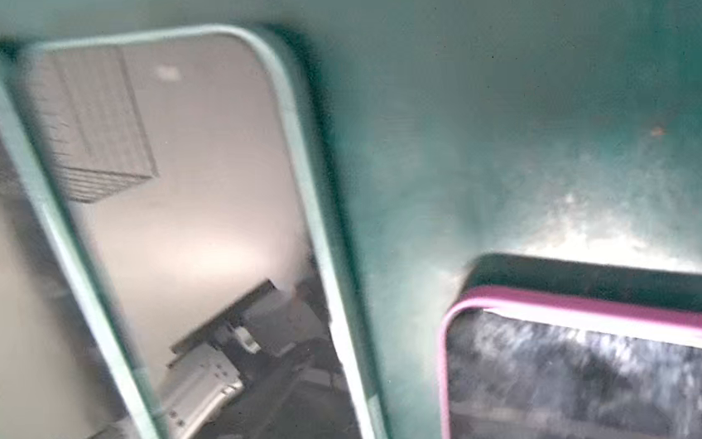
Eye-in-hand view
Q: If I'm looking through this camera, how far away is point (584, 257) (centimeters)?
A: 11.5 centimetres
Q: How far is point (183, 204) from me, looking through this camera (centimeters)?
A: 15.6 centimetres
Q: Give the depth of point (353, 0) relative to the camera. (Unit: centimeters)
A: 12.4 centimetres
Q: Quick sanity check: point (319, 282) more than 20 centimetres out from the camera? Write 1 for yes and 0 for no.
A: 0
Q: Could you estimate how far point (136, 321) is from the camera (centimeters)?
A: 18.0 centimetres
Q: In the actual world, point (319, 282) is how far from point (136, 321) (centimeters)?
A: 6.4 centimetres
